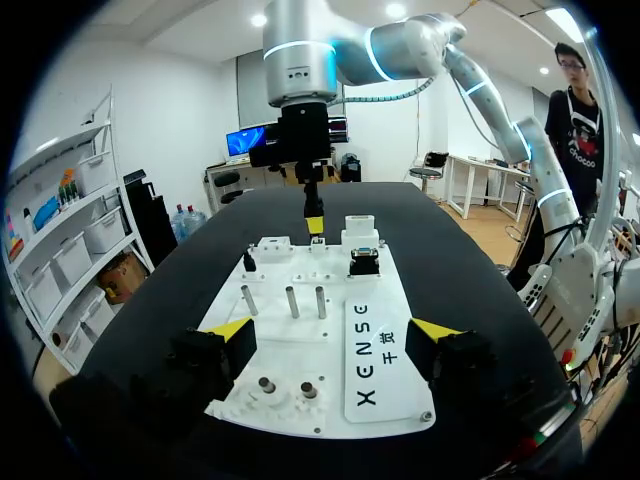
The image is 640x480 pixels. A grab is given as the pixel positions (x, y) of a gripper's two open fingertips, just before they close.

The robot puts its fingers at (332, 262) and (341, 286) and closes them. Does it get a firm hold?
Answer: No

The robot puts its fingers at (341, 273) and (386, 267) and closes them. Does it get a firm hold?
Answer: Yes

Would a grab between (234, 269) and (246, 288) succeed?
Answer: No

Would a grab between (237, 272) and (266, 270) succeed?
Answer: Yes

